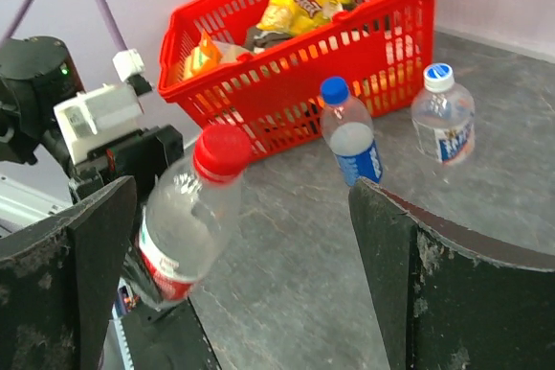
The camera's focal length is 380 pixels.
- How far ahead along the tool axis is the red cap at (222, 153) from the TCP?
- 44 millimetres
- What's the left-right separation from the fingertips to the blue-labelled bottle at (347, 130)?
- Right 125 millimetres
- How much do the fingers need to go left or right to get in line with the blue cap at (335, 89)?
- Right 104 millimetres
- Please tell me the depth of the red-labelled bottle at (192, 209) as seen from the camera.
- 239 millimetres
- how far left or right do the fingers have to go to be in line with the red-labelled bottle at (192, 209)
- Left 32 millimetres
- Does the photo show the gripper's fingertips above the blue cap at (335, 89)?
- No
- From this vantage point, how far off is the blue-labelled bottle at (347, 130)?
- 448 millimetres
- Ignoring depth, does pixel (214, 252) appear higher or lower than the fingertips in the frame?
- Lower
